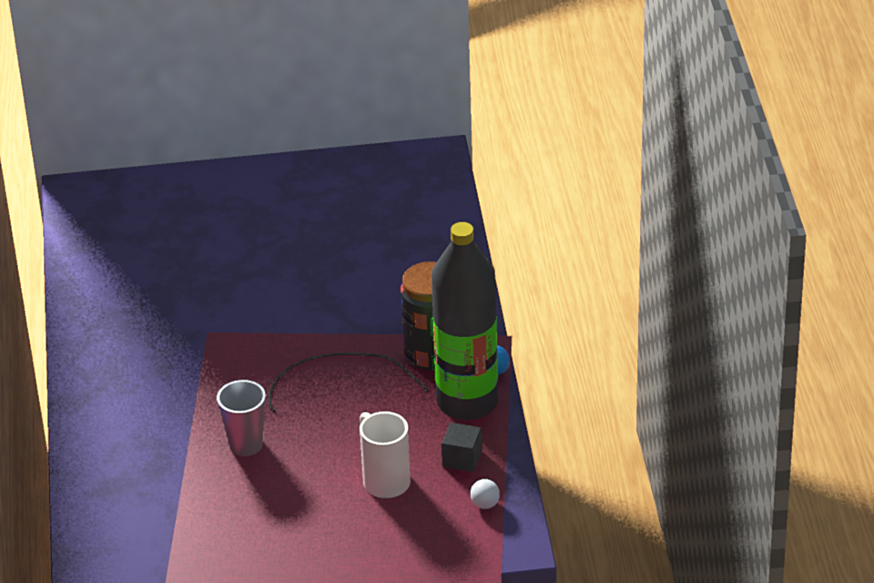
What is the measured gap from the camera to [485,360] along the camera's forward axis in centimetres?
402.9

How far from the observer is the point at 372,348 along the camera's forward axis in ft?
13.82

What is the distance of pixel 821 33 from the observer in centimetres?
597.8

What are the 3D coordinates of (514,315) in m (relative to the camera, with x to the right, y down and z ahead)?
(0.143, 0.044, 5.327)

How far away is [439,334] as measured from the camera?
13.157 feet

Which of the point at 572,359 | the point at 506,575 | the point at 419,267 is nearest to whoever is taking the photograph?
the point at 506,575

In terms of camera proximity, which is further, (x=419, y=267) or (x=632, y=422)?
(x=632, y=422)

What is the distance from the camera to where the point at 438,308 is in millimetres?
3979

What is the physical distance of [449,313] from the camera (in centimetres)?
396.8

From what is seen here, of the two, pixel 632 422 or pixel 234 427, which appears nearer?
pixel 234 427

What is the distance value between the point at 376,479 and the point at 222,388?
255mm

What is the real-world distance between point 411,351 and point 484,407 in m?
0.15

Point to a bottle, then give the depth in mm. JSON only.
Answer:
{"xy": [464, 328], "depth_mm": 3978}

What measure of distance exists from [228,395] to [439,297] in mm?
331

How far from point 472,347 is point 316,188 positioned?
1.980 ft

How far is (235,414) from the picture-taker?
3984 mm

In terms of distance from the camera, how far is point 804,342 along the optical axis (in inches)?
206.50

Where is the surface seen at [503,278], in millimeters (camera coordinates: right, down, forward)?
(125, -25, 5409)
